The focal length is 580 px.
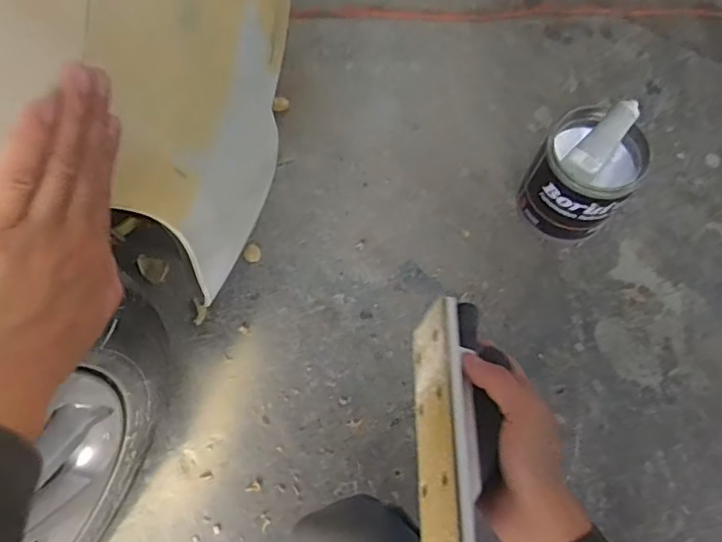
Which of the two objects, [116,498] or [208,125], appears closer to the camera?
[208,125]

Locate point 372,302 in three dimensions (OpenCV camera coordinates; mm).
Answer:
(18, 51, 909)

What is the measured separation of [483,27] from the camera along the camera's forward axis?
44.49 inches

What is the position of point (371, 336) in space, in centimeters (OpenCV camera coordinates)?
(1.6, 10.1, 88.1)

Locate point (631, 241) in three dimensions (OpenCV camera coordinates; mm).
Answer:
(459, -49, 1004)

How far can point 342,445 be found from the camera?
0.82 m

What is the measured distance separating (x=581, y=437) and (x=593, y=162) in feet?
1.35

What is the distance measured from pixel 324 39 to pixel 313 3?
100 mm

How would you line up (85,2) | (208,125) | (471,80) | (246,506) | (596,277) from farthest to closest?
(471,80), (596,277), (246,506), (208,125), (85,2)

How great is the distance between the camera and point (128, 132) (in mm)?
358

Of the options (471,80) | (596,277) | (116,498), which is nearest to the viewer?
(116,498)

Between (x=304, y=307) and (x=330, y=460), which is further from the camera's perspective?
(x=304, y=307)

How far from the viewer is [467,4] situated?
1194 millimetres

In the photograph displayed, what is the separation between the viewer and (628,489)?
79.7cm

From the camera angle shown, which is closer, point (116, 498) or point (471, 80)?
point (116, 498)

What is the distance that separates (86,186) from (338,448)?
1.972 ft

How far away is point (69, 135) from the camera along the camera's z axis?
11.57 inches

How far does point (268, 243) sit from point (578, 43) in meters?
0.74

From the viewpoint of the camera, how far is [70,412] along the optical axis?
55.0 centimetres

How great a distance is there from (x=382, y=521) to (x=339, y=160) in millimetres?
662

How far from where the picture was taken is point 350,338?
0.88 meters

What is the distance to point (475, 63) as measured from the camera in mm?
1095

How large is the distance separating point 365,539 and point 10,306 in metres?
0.35
